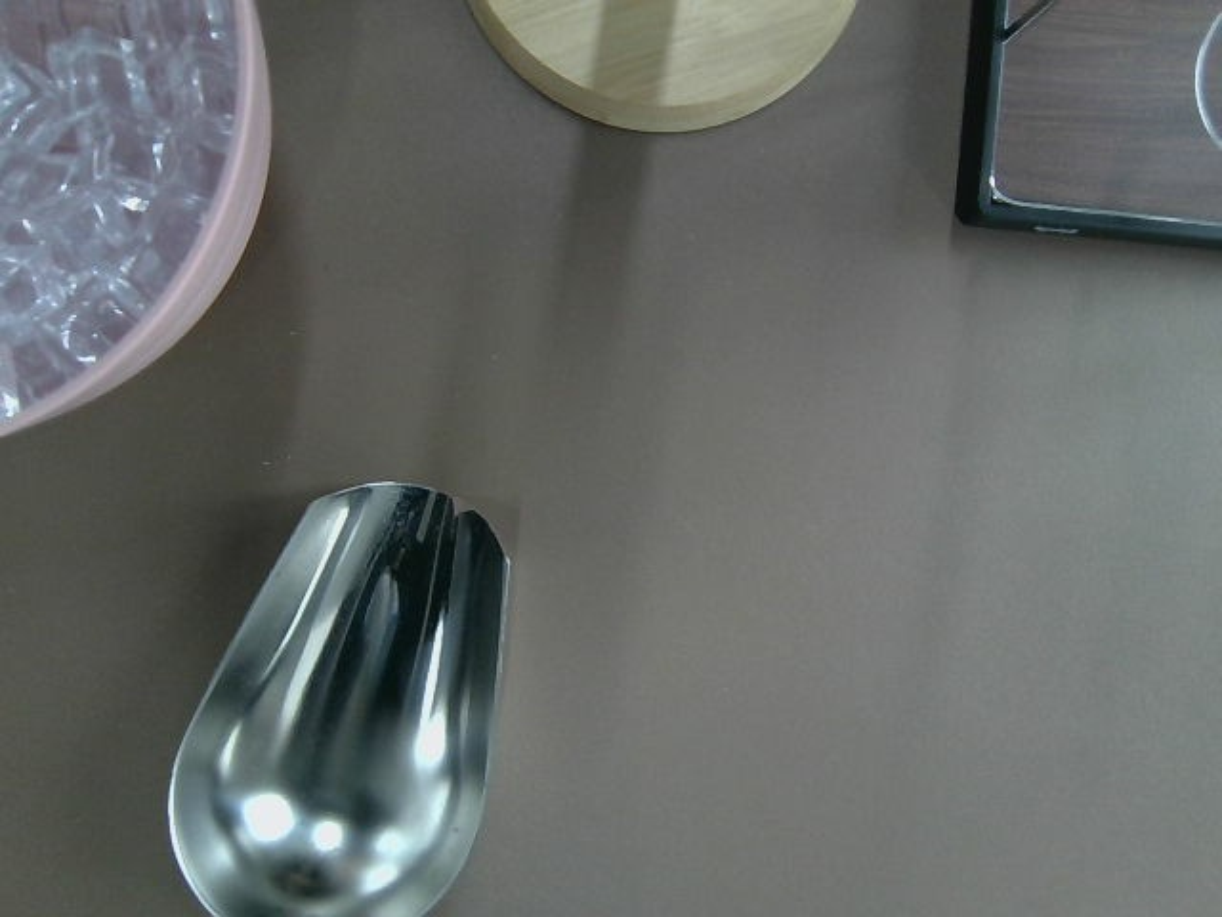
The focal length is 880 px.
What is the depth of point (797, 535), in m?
0.32
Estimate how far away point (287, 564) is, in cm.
29.4
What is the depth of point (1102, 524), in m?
0.33
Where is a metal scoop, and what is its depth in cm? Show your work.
Pixel: (333, 763)
Edges: (209, 688), (491, 721)
Size in pixels = sqrt((491 - 209)^2 + (721 - 688)^2) = 284 px
Physical size ≈ 9.2 cm
Depth = focal length * physical size / size in pixels = 880 * 9.2 / 284 = 28.5 cm
